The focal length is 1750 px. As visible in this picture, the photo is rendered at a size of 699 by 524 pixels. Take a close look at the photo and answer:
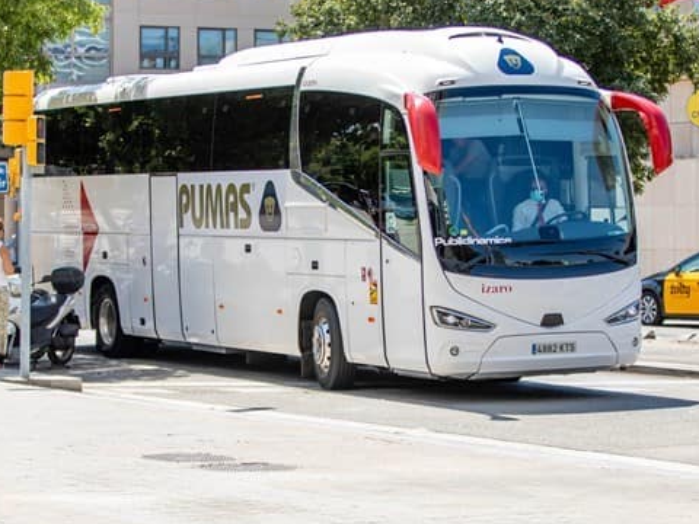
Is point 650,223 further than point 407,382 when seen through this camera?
Yes

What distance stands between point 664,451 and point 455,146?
4.66m

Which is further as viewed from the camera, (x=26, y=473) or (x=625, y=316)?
(x=625, y=316)

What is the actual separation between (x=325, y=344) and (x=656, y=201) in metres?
33.6

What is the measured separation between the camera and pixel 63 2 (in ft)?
90.4

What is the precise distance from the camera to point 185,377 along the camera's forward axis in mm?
22349

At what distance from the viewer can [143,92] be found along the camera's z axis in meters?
23.9

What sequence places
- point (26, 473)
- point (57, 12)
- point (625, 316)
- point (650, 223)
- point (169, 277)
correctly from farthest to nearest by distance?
point (650, 223) > point (57, 12) > point (169, 277) > point (625, 316) > point (26, 473)

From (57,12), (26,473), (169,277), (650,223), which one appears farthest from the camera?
(650,223)

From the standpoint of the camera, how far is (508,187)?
1758cm

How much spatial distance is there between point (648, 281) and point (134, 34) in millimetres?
38003

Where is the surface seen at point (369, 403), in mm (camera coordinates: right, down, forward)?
(205, 1480, 18330)

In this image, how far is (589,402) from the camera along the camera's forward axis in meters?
18.5

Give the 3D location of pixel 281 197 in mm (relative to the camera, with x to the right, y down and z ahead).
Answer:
(-787, -754, 20417)

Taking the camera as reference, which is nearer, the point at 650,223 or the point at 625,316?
the point at 625,316

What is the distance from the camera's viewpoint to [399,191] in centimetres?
1806

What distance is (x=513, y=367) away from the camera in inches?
697

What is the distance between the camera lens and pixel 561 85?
18.4 metres

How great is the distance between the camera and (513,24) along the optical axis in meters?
37.4

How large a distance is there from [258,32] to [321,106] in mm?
50641

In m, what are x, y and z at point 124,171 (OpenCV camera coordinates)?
(-3.09, -1.25, 24.19)

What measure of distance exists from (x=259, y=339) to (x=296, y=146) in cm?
250

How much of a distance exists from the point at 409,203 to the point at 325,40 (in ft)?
12.0
